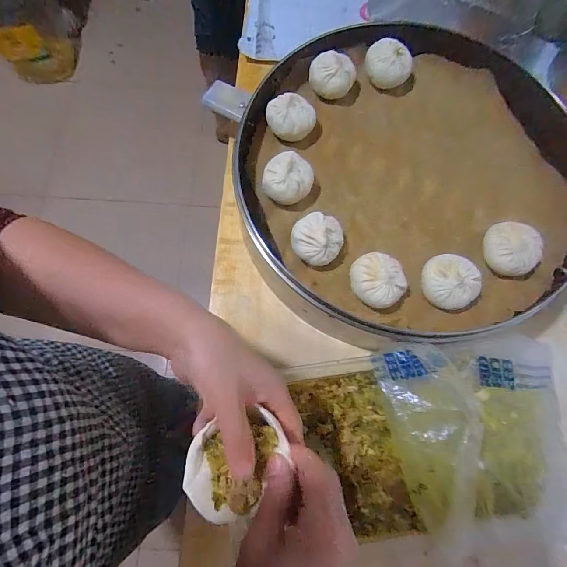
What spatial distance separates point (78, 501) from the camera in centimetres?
22.8

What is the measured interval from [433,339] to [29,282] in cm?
36.6

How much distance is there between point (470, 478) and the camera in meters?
0.317

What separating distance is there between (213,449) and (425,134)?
1.518 feet

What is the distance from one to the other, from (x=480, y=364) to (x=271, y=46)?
0.604m

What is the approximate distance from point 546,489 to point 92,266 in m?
0.444

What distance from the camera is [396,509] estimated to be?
0.319 m

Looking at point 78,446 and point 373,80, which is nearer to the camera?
point 78,446

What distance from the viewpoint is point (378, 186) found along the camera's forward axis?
45.2 cm

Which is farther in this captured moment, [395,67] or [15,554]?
[395,67]

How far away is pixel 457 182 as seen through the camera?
1.545ft

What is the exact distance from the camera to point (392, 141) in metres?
0.470

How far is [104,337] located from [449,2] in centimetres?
64.1

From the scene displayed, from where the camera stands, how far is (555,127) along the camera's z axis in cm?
43.7

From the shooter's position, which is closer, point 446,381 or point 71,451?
point 71,451

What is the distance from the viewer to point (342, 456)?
36.1 centimetres

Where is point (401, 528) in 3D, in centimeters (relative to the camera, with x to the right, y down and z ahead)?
(10.7, 22.2, 31.3)

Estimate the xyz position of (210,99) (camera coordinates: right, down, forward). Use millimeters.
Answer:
(-104, -262, 493)

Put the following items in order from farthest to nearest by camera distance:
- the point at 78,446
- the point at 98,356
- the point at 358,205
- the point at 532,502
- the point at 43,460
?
the point at 98,356
the point at 358,205
the point at 532,502
the point at 78,446
the point at 43,460

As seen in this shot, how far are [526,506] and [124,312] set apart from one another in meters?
0.387

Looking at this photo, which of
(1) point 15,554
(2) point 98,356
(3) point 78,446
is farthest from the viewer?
(2) point 98,356

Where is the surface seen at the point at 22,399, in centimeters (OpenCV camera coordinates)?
(-15.7, 7.0, 20.9)

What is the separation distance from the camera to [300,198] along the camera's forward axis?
1.387 ft
